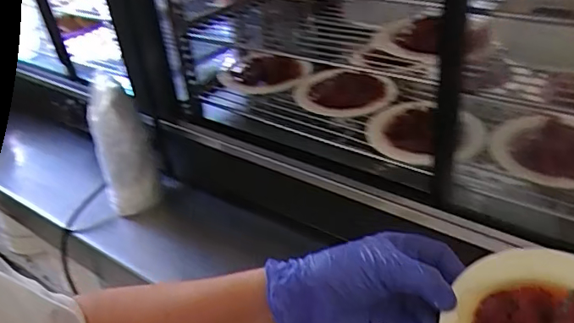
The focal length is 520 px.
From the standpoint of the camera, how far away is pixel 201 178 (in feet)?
2.917

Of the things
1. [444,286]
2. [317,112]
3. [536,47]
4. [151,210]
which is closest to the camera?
[444,286]

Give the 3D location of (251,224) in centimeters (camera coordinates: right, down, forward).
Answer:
(-5.8, 10.1, 83.7)

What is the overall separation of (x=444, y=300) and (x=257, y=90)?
539 mm

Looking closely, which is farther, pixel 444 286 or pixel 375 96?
pixel 375 96

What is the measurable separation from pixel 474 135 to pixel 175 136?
466 millimetres

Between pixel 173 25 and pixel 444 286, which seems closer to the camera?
pixel 444 286

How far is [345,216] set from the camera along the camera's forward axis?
70.0 cm

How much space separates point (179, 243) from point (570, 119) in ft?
1.896

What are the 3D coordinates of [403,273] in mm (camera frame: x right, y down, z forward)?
(79, 76, 355)

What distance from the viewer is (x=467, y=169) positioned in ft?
2.071

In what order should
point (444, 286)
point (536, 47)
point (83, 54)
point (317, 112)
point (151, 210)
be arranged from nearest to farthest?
1. point (444, 286)
2. point (536, 47)
3. point (317, 112)
4. point (151, 210)
5. point (83, 54)

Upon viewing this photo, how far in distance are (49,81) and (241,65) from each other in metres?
0.436

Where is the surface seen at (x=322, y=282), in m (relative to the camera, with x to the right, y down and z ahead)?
(0.025, 0.084, 0.361)

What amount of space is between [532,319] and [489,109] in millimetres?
413

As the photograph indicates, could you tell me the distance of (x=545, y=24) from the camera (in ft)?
1.669

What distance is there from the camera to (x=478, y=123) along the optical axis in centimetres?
67.2

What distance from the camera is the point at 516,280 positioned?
0.380m

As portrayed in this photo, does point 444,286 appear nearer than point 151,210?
Yes

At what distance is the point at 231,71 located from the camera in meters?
0.886

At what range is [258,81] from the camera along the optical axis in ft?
2.763

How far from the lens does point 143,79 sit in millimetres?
829

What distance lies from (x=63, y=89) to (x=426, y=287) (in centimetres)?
88.0
